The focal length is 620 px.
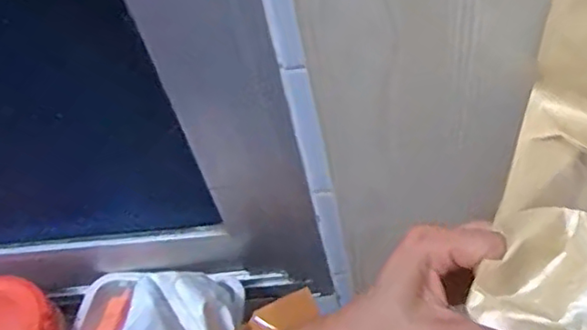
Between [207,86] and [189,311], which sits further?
[189,311]

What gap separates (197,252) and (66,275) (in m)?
0.163

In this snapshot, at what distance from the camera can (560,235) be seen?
0.286 m

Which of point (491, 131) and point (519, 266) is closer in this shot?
point (519, 266)

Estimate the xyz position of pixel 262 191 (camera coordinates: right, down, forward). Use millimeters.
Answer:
(-30, 27, 638)

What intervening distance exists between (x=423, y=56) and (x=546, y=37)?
70 millimetres

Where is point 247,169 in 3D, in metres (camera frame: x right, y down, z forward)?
(-0.042, 0.005, 0.618)

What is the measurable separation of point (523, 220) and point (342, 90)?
0.138m

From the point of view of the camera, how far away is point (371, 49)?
0.354m

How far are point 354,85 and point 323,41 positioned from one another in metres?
0.040

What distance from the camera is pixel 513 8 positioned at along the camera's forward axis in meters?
0.328

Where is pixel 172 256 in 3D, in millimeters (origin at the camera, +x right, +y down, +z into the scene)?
(-133, 104, 718)

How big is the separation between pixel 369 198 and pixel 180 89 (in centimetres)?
19.3

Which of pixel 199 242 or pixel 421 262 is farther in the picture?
pixel 199 242

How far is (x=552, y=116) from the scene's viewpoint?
35.4 cm

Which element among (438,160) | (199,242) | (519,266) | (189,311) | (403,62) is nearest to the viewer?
(519,266)

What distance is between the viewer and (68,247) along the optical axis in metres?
0.714

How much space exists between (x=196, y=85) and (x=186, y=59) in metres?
0.028

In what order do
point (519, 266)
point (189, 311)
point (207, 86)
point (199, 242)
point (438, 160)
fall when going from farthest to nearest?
point (199, 242) > point (189, 311) > point (207, 86) > point (438, 160) > point (519, 266)

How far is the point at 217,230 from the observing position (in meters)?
0.681

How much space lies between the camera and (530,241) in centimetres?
29.0

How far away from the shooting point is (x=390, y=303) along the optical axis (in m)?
0.320

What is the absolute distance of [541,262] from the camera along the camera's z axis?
0.939 ft
